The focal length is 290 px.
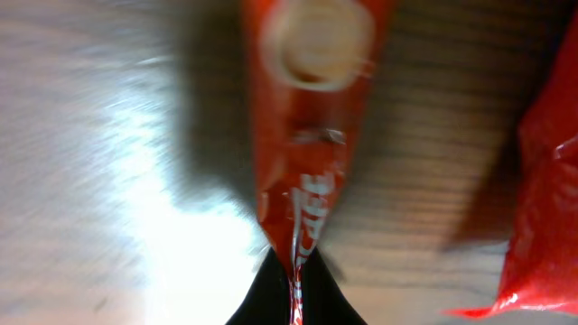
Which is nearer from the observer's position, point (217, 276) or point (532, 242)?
point (532, 242)

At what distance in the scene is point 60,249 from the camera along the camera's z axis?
0.297ft

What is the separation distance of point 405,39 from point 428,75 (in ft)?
0.04

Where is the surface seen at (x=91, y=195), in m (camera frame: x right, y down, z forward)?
(-0.056, 0.010, 0.083)

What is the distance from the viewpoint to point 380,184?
9.3cm

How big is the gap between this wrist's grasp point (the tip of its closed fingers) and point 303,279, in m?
0.03

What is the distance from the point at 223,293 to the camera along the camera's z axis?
0.356 feet

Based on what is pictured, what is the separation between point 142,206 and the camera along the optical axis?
3.41 inches

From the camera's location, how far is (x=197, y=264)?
100 mm

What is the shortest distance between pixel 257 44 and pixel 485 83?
2.50 inches

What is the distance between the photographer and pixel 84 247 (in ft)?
0.30

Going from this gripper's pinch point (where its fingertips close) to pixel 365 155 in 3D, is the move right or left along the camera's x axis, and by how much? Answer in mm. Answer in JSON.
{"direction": "right", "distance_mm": 24}

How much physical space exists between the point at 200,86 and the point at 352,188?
0.177 feet

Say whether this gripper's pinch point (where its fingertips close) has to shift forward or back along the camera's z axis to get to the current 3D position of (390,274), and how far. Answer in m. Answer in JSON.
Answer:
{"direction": "forward", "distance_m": 0.020}

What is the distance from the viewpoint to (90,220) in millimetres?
87

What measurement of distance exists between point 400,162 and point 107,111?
0.08 metres

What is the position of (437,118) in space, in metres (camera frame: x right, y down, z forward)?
(0.044, -0.012, 0.084)

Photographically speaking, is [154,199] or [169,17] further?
[154,199]

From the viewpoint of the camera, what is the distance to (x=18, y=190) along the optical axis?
8.0 cm

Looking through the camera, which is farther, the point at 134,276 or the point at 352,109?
the point at 134,276

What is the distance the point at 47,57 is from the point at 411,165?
99mm

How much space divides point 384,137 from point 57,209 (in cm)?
9.7

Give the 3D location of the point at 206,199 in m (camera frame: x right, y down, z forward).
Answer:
(-0.024, 0.011, 0.088)

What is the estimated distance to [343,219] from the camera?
0.10 m

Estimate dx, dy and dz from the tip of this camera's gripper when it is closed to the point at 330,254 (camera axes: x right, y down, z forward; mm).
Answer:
(16, -2, 10)
